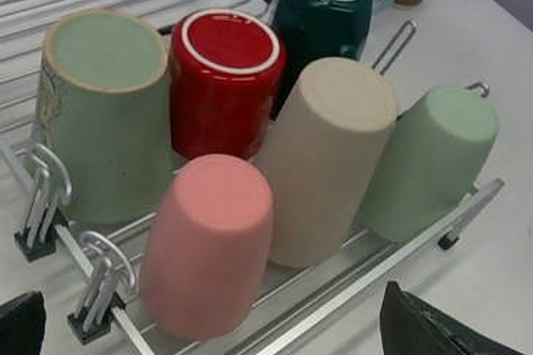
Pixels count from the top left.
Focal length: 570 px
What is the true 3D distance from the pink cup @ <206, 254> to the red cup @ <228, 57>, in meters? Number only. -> 0.16
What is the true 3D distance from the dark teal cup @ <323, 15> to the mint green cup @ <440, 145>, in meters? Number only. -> 0.13
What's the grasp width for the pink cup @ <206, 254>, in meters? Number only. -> 0.06
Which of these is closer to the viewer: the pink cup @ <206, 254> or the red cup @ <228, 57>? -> pink cup
